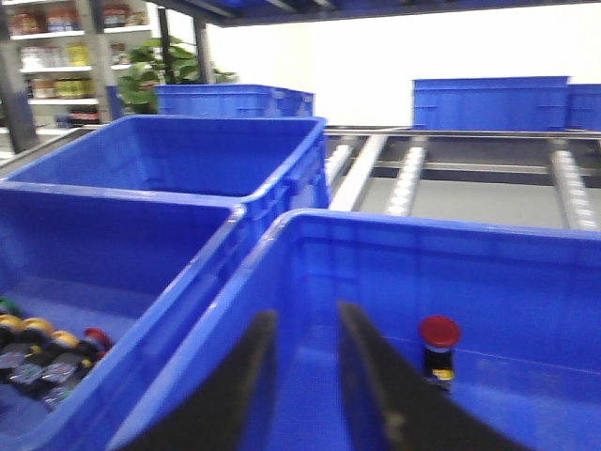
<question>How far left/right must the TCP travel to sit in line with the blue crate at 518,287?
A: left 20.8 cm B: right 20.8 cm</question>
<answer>B</answer>
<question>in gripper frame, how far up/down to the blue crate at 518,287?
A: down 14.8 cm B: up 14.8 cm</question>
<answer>A</answer>
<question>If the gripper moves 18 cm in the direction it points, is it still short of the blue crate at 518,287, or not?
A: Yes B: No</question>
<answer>A</answer>
